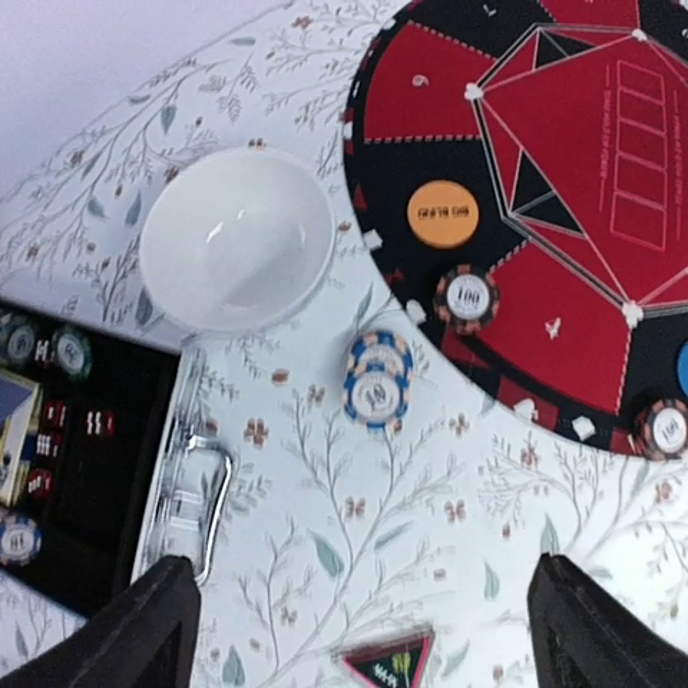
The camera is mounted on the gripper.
Would a 5.1 centimetres gap between the fingers be too small for the white bowl at x=238, y=240? Return a boolean.
true
camera fixed. does the white bowl at x=238, y=240 move left or right to get centred horizontally?
right
